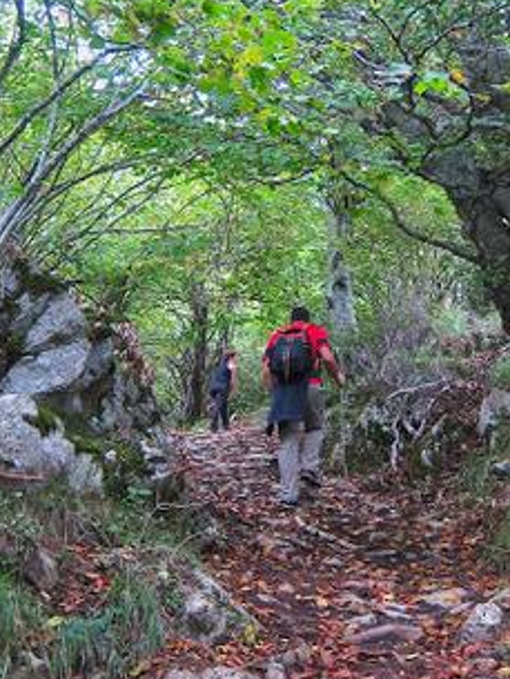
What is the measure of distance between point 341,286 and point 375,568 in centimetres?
870

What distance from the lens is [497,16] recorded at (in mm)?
8990

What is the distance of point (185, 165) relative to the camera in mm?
11775

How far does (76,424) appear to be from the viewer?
26.2 ft

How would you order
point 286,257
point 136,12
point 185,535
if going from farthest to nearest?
point 286,257 > point 185,535 > point 136,12

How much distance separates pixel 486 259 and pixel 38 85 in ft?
18.0

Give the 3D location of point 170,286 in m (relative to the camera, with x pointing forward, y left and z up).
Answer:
(20.91, 1.83, 1.18)

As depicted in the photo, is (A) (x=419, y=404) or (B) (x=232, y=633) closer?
(B) (x=232, y=633)

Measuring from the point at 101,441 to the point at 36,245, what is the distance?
17.1 feet

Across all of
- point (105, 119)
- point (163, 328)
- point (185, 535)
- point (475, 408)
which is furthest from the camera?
point (163, 328)

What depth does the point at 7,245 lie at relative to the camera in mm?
9428

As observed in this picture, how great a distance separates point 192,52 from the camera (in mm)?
7283

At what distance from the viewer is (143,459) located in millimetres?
7965

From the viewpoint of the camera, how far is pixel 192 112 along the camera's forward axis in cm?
1034

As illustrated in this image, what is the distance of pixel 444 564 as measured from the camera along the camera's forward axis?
27.6 ft

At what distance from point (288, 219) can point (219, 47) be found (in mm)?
14608

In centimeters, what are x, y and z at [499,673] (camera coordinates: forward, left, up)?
(567, -138, -186)

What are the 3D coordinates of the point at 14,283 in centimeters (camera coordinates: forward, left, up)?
(849, 210, 50)

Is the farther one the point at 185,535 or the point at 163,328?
the point at 163,328

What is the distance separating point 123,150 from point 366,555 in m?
6.16

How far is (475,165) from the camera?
10.2 metres

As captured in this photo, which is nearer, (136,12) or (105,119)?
(136,12)

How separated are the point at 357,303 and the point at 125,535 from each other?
12.6 meters
